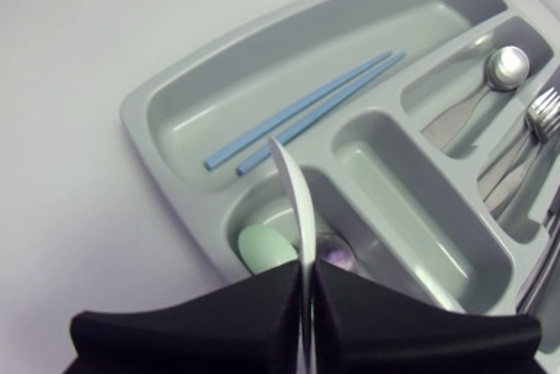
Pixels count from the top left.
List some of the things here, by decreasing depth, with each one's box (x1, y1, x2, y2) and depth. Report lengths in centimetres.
1. metal spoon: [422, 45, 529, 150]; 27.0 cm
2. blue chopstick: [237, 52, 406, 176]; 20.4 cm
3. blue chopstick: [204, 51, 391, 170]; 19.1 cm
4. metal spoon: [316, 233, 358, 274]; 16.8 cm

